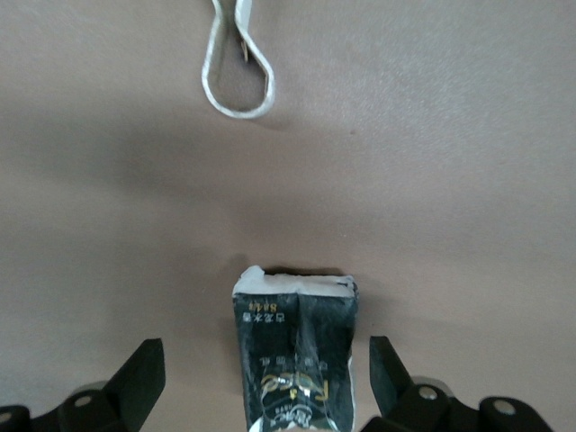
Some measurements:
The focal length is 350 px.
Q1. depth from camera for point (436, 387)
Use a full sentence.
A1. The z-distance from the camera to point (436, 387) is 10.4 centimetres.

Q2. Is it more than 30 centimetres from the camera to point (429, 45)?
A2. no

Q3. Depth of point (429, 103) from the viewer? Use a full sentence.
A3. The distance from the camera to point (429, 103) is 14.5 centimetres.

Q4. How far is point (306, 232) from me, looking through this camera? Use a full sentence.
A4. The distance between the lens and point (306, 232) is 16.2 centimetres.

